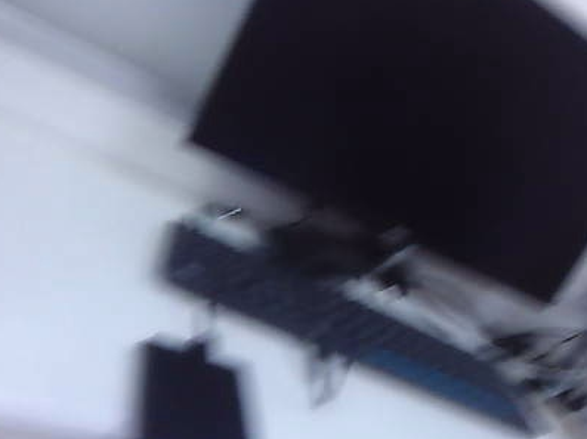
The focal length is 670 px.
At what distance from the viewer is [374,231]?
0.808 metres

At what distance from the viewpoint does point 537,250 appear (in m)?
0.852

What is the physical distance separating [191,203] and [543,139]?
0.434 meters

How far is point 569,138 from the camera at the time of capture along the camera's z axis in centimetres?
79.8

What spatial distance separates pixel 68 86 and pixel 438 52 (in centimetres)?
40.6

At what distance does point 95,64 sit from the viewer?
77.2 cm

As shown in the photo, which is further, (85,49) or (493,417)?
(85,49)

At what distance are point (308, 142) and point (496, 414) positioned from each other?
0.357m

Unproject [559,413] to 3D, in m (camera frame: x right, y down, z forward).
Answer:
(0.374, 0.273, 0.905)

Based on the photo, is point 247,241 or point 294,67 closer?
point 294,67

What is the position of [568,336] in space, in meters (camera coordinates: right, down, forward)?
(0.443, 0.188, 1.037)

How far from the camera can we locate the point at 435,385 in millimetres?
660

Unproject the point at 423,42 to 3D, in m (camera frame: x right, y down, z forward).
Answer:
(0.142, -0.193, 0.728)

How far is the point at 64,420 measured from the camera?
1.332 feet

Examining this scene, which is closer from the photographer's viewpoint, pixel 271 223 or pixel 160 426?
pixel 160 426

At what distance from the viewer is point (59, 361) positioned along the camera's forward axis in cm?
44.9

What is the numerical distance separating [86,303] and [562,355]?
2.580ft

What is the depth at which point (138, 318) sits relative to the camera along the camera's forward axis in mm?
539

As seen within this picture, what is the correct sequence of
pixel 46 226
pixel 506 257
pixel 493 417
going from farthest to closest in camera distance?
1. pixel 506 257
2. pixel 493 417
3. pixel 46 226

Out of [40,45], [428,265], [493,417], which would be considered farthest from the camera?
[428,265]

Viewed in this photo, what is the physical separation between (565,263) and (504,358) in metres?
0.188

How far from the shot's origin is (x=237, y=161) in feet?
2.466

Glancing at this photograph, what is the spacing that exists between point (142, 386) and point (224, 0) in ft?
1.597
